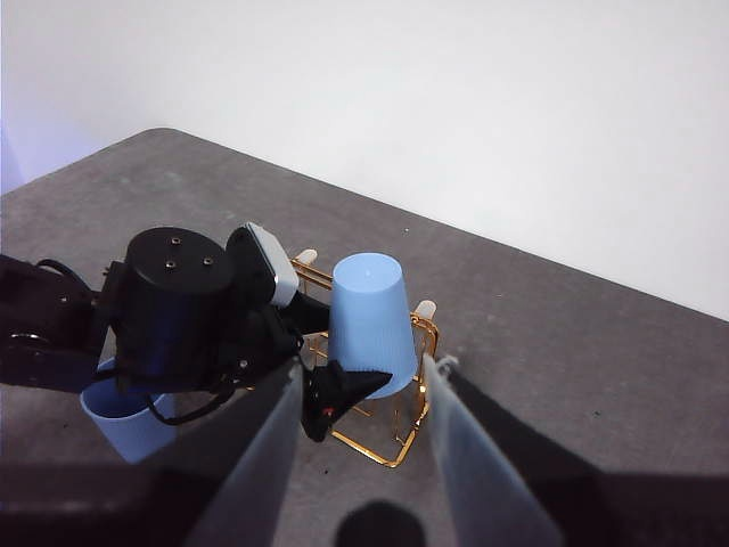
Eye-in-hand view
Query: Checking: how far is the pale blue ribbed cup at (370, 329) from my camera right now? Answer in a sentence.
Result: Measured from the camera, the pale blue ribbed cup at (370, 329) is 13.5 inches away.
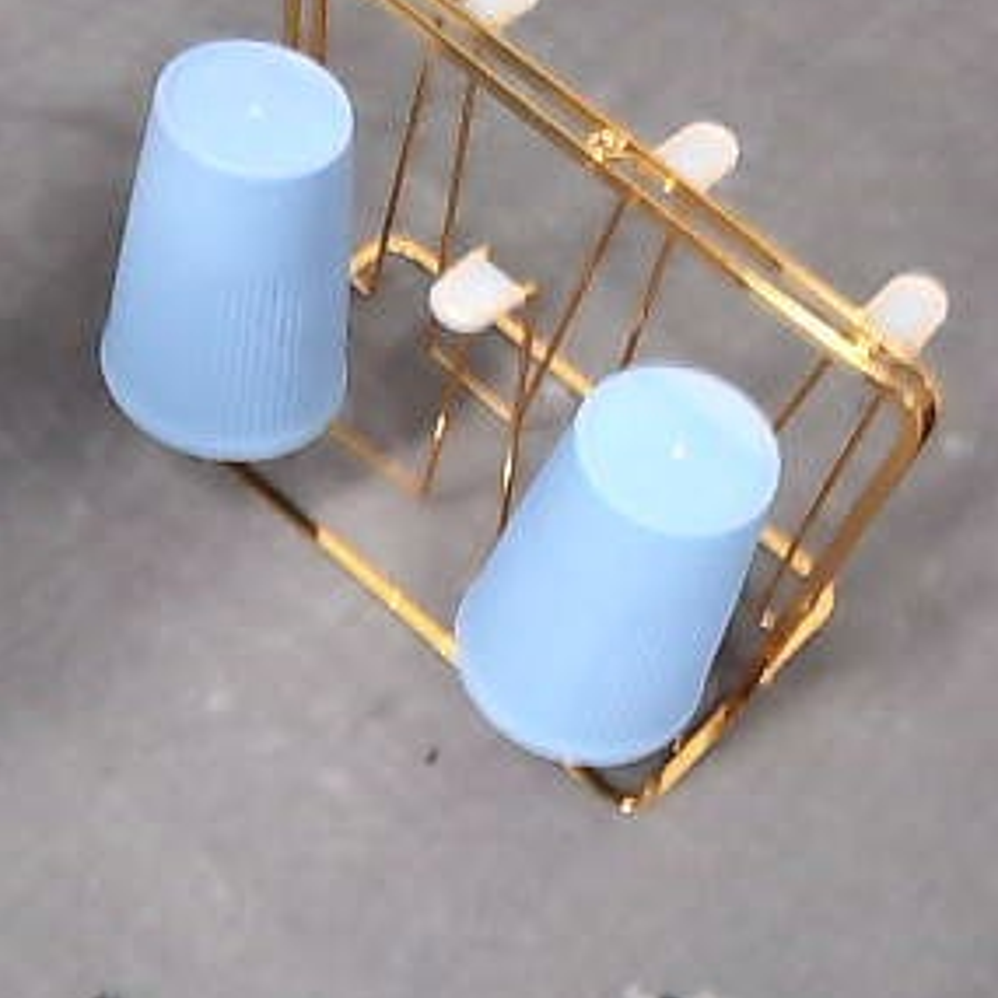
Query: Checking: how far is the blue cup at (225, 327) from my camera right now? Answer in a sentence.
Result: Measured from the camera, the blue cup at (225, 327) is 18.3 inches away.
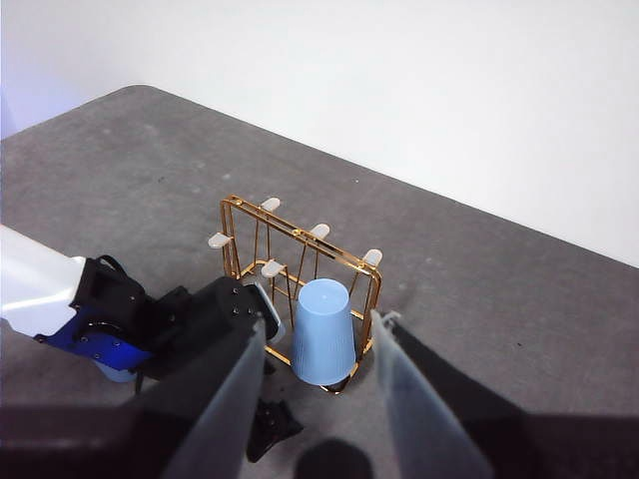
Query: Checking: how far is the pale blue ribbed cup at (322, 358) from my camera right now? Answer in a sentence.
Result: Measured from the camera, the pale blue ribbed cup at (322, 358) is 20.1 inches away.
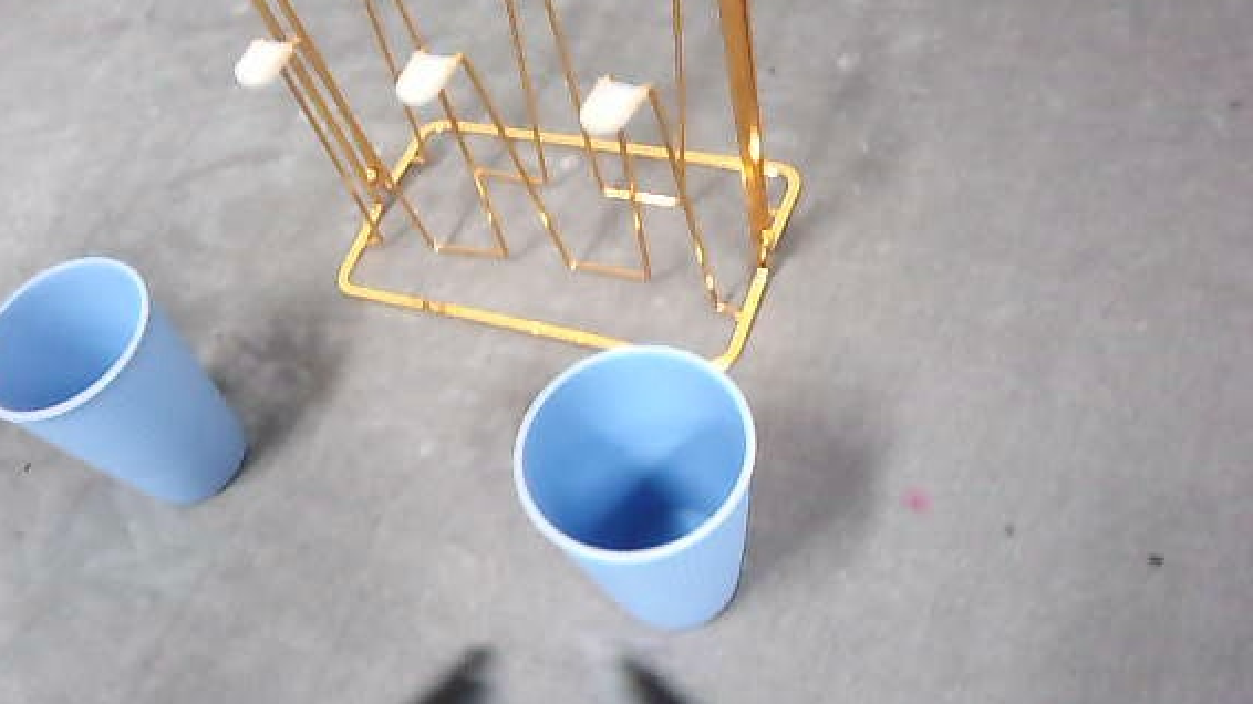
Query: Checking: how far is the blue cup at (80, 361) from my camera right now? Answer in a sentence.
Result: Measured from the camera, the blue cup at (80, 361) is 18.8 inches away.
